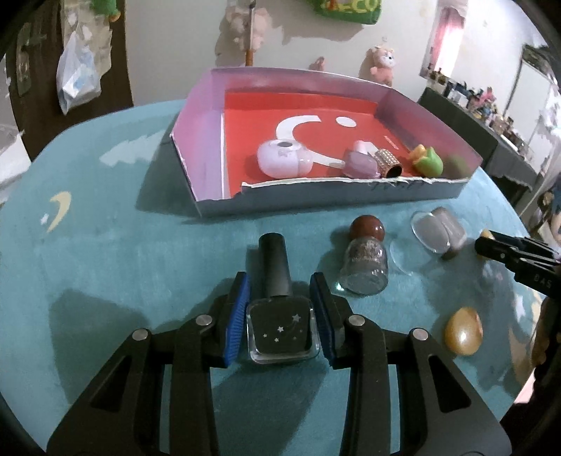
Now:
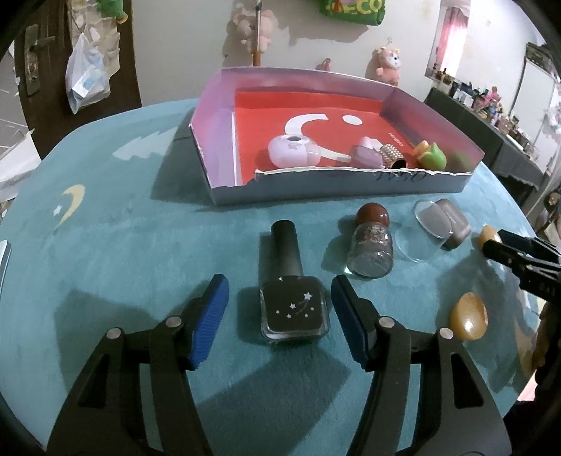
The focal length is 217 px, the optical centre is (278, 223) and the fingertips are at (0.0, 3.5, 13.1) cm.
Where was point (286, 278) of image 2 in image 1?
[275, 298]
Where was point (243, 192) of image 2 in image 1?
[229, 205]
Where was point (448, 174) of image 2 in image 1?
[445, 181]
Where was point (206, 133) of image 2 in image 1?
[192, 138]
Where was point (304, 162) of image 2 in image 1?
[294, 171]
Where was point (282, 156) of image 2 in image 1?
[272, 165]
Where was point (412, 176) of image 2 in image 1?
[409, 185]
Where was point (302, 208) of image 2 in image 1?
[292, 219]
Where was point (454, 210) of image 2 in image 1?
[450, 218]
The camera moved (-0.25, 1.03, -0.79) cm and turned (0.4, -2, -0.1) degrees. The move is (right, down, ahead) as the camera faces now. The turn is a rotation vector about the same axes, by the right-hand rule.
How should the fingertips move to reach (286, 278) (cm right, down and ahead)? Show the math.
In image 1: (275, 298)
Lens distortion: too large to triangulate
Depth by eye ~ 10.8 cm
Right of the camera = (x - centre x) * depth / focal length = (286 - 278) * 10.8 / 217 = 0.4 cm
Down from the camera = (y - centre y) * depth / focal length = (278 - 223) * 10.8 / 217 = 2.7 cm
From the fingertips = (right, down, depth) - fingertips = (0.4, 2.7, 10.8) - (0.0, 3.5, 13.1) = (0.4, -0.8, -2.3) cm
If I closed now, would that point be between the fingertips? maybe
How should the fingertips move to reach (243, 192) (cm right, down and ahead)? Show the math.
In image 1: (229, 205)
Lens distortion: small
Without the rotation = (229, 205) rotated by (-0.4, 2, 0.1) degrees = (237, 207)
Shift in y = 207 - 192 = 15 px
Pixels from centre = 207 - 223 = -16 px
Depth = (focal length * move down - pixels from centre * move ahead) / shift = (217 * 1.03 - (-16) * (-0.79)) / 15 = (223.51 - 12.64) / 15 = 210.87 / 15 = 14.1 cm
Right of the camera = (x - centre x) * depth / focal length = (243 - 278) * 14.1 / 217 = -2.3 cm
Down from the camera = (y - centre y) * depth / focal length = (192 - 223) * 14.1 / 217 = -2.0 cm
From the fingertips = (right, down, depth) - fingertips = (-2.3, -2.0, 14.1) - (0.0, 3.5, 13.1) = (-2.3, -5.5, 1.0) cm
If I closed now, would that point be between the fingertips? no
